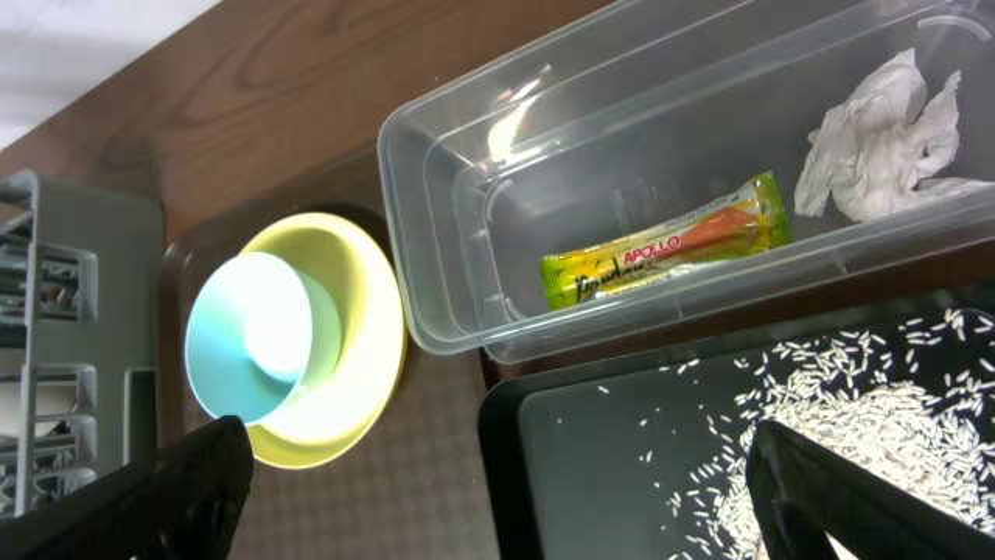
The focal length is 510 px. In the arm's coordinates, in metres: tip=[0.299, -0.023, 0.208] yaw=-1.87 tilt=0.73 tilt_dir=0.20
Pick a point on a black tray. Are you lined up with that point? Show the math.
Black tray: pixel (579, 504)
Where the gripper would land if lowered vertically: (640, 406)
Offset right in the image ≈ -0.037 m
Offset up in the image ≈ -0.056 m
Image right, in the arm's axes = (cos(yaw), sin(yaw)) = (cos(-1.87), sin(-1.87)) = (-0.295, -0.956)
Image up, in the arm's axes = (-sin(yaw), cos(yaw)) = (0.956, -0.295)
Move = offset right × image right + offset up × image up = -0.037 × (-0.295, -0.956) + (-0.056) × (0.956, -0.295) = (-0.043, 0.052) m
Target = tip + move = (0.299, -0.023) + (-0.043, 0.052) = (0.256, 0.029) m
Length of the move = √((-0.043)² + 0.052²) = 0.067 m
Lined up (within 0.02 m)? 0.067 ≥ 0.02, so no
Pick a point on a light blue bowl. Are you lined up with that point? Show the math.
Light blue bowl: pixel (265, 327)
Where the gripper would land if lowered vertically: (640, 406)
Offset right in the image ≈ -0.285 m
Offset up in the image ≈ 0.053 m
Image right, in the arm's axes = (cos(yaw), sin(yaw)) = (cos(-1.87), sin(-1.87)) = (-0.295, -0.956)
Image up, in the arm's axes = (-sin(yaw), cos(yaw)) = (0.956, -0.295)
Move = offset right × image right + offset up × image up = -0.285 × (-0.295, -0.956) + 0.053 × (0.956, -0.295) = (0.135, 0.257) m
Target = tip + move = (0.299, -0.023) + (0.135, 0.257) = (0.434, 0.234) m
Length of the move = √(0.135² + 0.257²) = 0.290 m
Lined up (within 0.02 m)? 0.290 ≥ 0.02, so no
